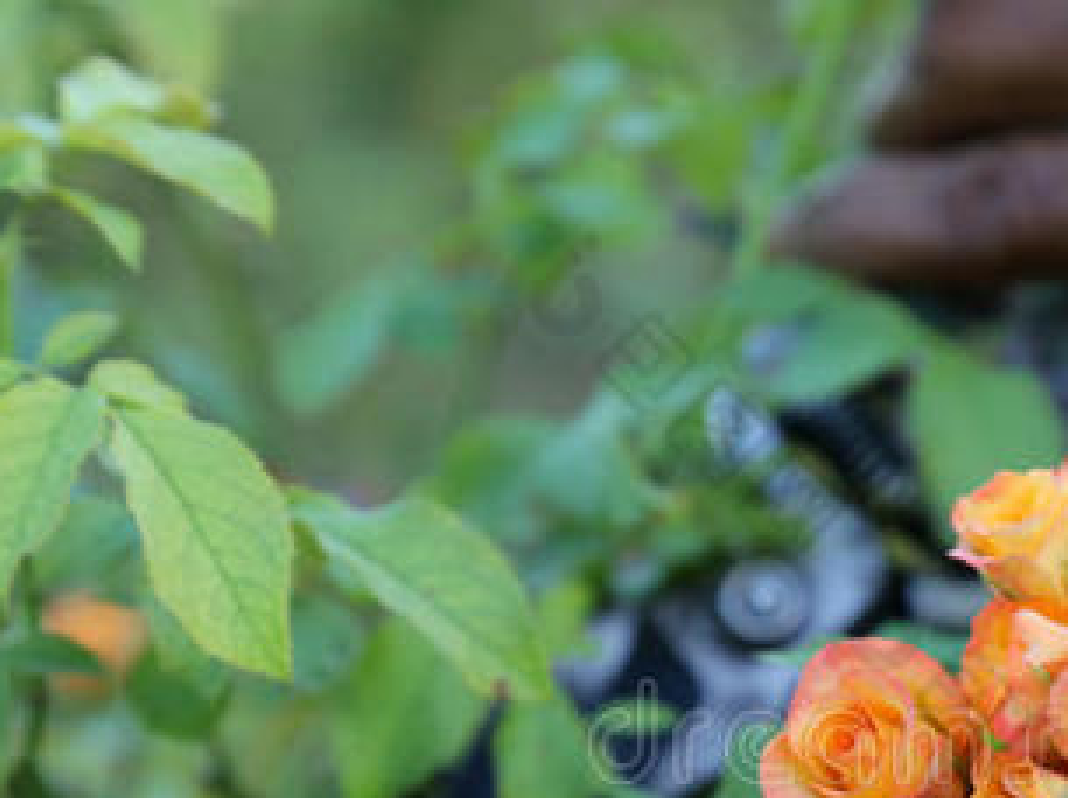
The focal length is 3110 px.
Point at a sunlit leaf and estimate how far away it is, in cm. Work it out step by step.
Location: (211, 537)
Endpoints: (152, 411), (278, 677)
Size in pixels = √((278 - 152)² + (677 - 411)²) = 294 px
Real size ≈ 3.9 cm
Distance from the camera = focal length × real size / size in pixels = 3110 × 3.9 / 294 = 41.3 cm
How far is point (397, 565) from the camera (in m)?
0.440
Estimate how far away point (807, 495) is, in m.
0.591
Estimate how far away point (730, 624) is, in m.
0.561
